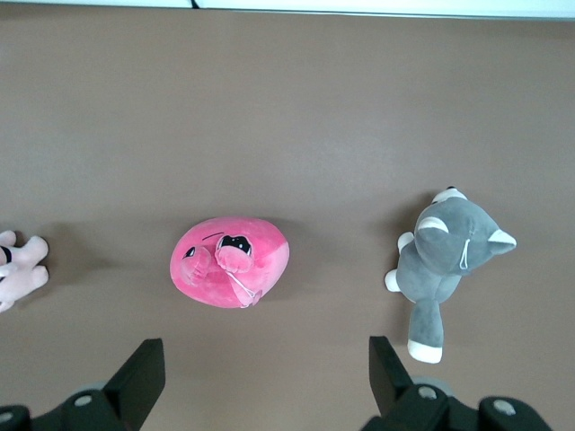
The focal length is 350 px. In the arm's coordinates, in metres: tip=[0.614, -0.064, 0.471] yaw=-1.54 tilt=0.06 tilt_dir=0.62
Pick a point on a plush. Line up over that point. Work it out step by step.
Plush: at (228, 260)
Where the gripper would land: (289, 231)
Gap right in the picture ≈ -0.076 m
Gap up in the picture ≈ -0.017 m
Picture right, in the arm's axes = (cos(yaw), sin(yaw)) = (cos(-1.54), sin(-1.54)) = (0.031, -1.000)
Picture up, in the arm's axes = (-sin(yaw), cos(yaw)) = (1.000, 0.031)
Move = gap right × picture right + gap up × picture up = -0.076 × (0.031, -1.000) + (-0.017) × (1.000, 0.031) = (-0.019, 0.075) m
Goal = tip + move = (0.614, -0.064) + (-0.019, 0.075) = (0.595, 0.011) m
Distance to move = √((-0.019)² + 0.075²) = 0.077 m
Lined up to begin with (within 0.02 m)? 0.077 ≥ 0.02, so no
